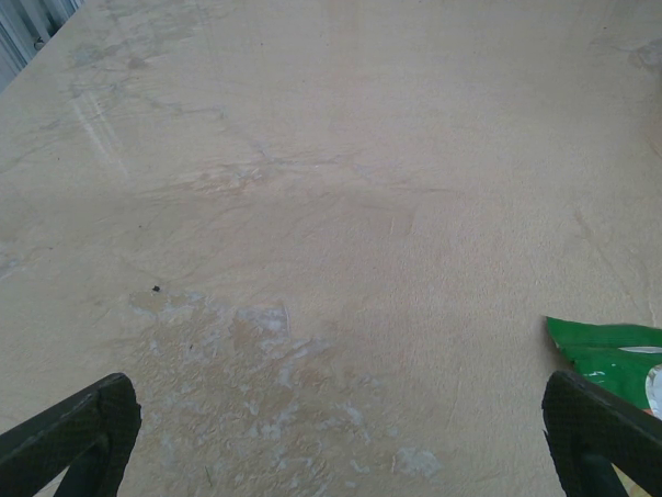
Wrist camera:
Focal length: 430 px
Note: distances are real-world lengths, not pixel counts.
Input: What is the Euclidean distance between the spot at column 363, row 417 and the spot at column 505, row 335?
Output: 6.6 centimetres.
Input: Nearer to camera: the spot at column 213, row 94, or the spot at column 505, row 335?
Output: The spot at column 505, row 335.
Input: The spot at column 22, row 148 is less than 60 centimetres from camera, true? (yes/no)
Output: Yes.
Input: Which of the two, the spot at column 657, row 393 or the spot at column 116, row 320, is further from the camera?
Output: The spot at column 116, row 320.
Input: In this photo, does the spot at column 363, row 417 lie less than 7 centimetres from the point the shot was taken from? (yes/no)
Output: No.
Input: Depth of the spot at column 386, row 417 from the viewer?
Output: 15.4 centimetres.
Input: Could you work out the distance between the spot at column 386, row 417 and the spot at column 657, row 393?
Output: 8.8 centimetres.
